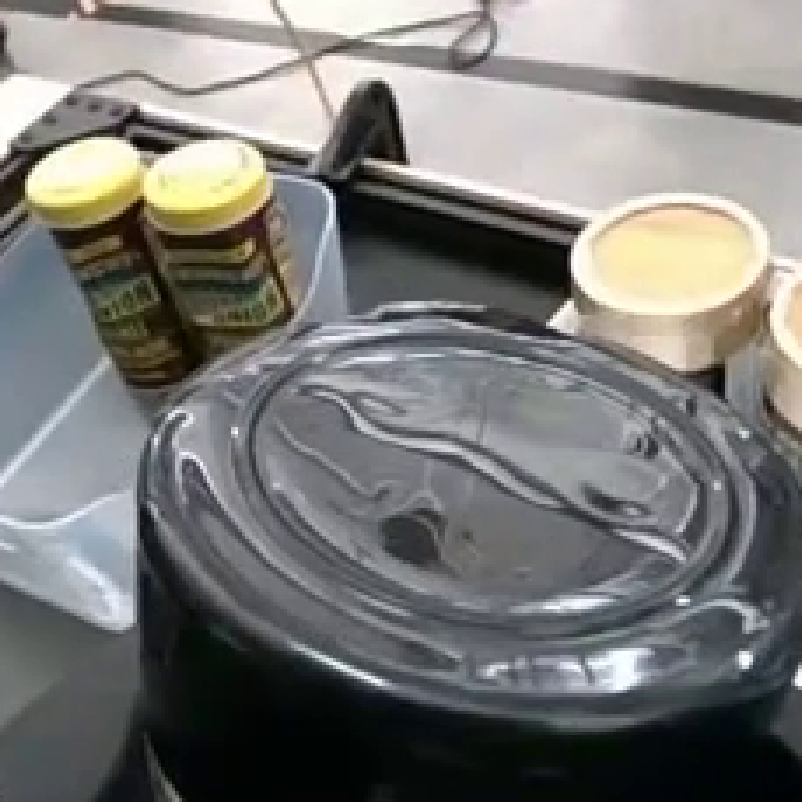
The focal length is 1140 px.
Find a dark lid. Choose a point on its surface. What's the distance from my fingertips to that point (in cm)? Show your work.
Where the fingertips would meet: at (419, 670), depth ≈ 10.9 cm
Dark lid: at (485, 593), depth ≈ 7.3 cm
Forward = object depth - fingertip depth = 7.3 - 10.9 = -3.6 cm
Right of the fingertips ≈ 0.1 cm
Down from the fingertips ≈ -1.1 cm
Total distance = √(forward² + right² + down²) = √((-3.6)² + 0.1² + (-1.1)²) = 3.8 cm
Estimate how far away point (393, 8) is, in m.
2.60
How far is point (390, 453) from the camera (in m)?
0.08
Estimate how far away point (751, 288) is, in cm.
33.5
